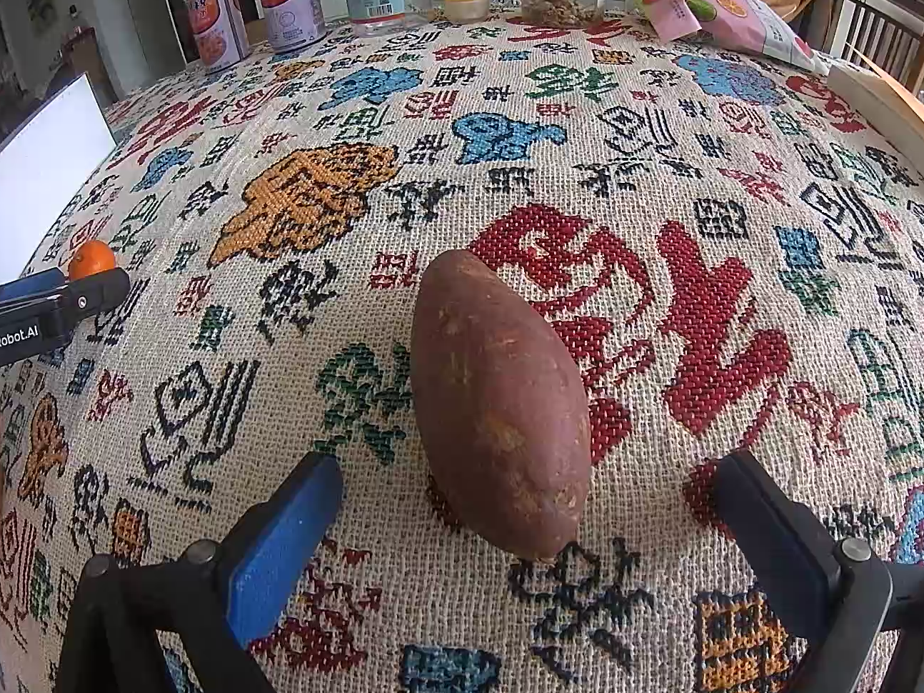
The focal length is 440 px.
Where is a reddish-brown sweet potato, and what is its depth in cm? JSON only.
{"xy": [497, 384], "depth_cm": 8.7}
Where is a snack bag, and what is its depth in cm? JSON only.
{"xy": [680, 6], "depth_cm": 28.4}
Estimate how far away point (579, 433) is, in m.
0.087
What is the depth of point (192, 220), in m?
0.177
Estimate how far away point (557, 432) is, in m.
0.085
